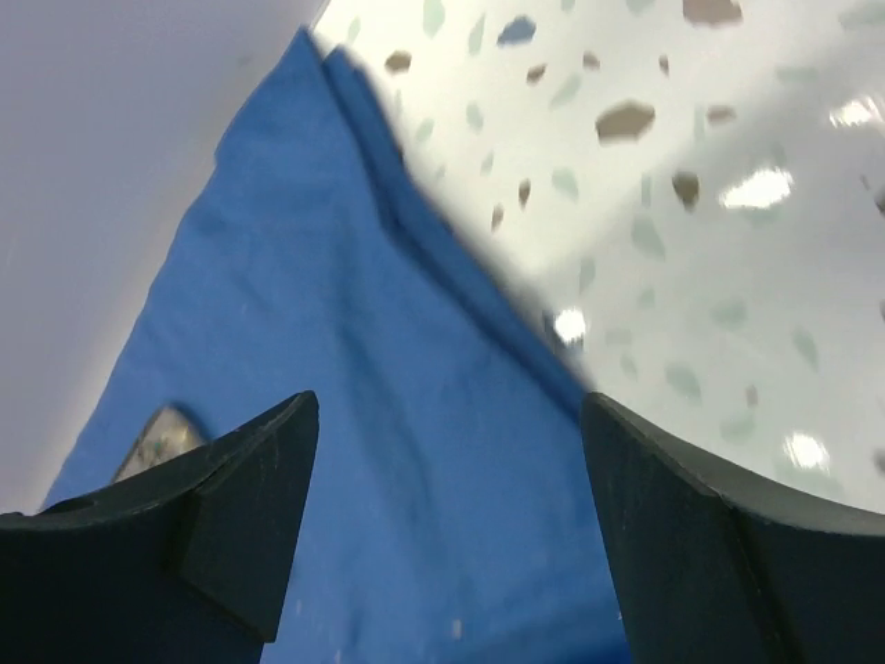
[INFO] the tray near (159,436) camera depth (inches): 17.2
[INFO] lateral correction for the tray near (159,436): left
